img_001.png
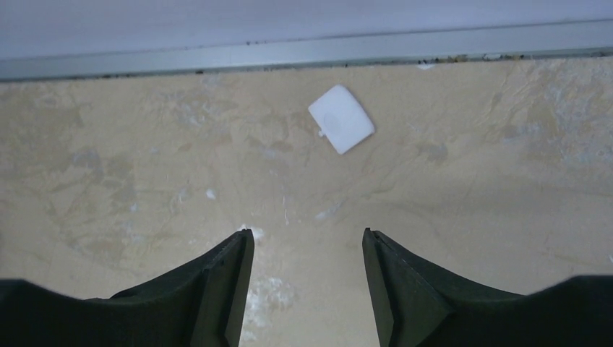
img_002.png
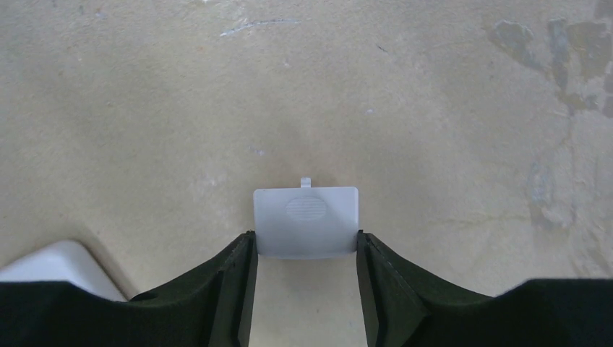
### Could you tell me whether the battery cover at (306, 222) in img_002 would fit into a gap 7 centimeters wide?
yes

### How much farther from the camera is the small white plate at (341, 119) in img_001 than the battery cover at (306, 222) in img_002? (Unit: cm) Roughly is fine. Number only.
10

